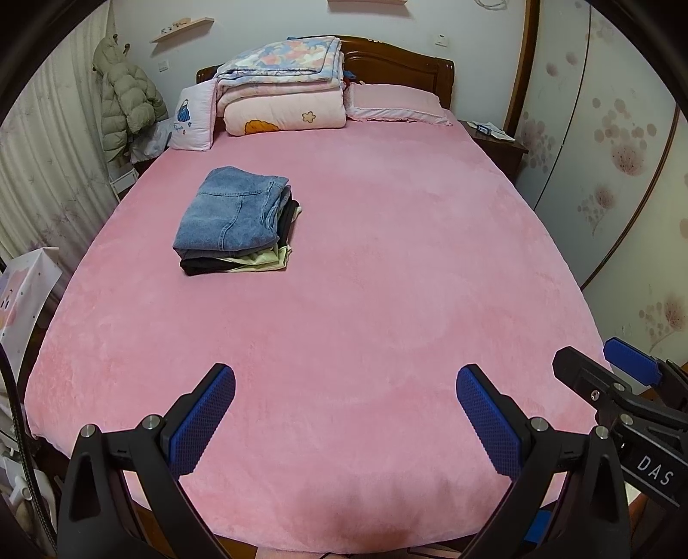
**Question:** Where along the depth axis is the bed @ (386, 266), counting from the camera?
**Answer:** Around 591 millimetres.

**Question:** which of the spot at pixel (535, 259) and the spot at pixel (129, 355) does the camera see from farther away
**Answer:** The spot at pixel (535, 259).

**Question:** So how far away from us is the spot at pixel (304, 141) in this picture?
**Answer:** Around 1052 millimetres.

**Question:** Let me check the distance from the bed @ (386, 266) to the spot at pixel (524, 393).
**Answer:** Around 407 millimetres.

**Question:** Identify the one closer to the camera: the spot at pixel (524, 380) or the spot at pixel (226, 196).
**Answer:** The spot at pixel (524, 380).

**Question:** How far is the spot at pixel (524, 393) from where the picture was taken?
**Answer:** Around 392 millimetres.

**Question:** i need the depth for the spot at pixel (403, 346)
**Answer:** Around 469 millimetres.

